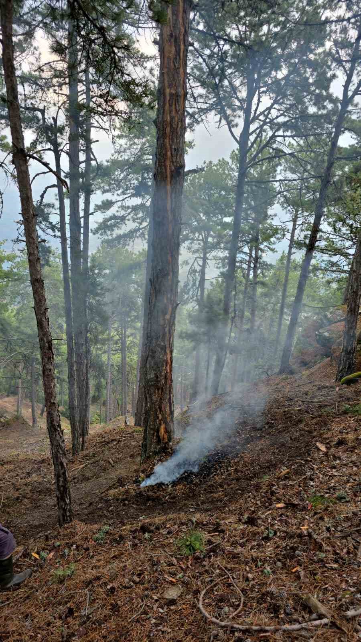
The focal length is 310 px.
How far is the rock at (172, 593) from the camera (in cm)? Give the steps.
Edges: (163, 593), (181, 593)
Real size ≈ 15.2 cm
Size in the image = 181 − 163 = 18 px
Depth = focal length × real size / size in the image = 310 × 15.2 / 18 = 261.8 cm
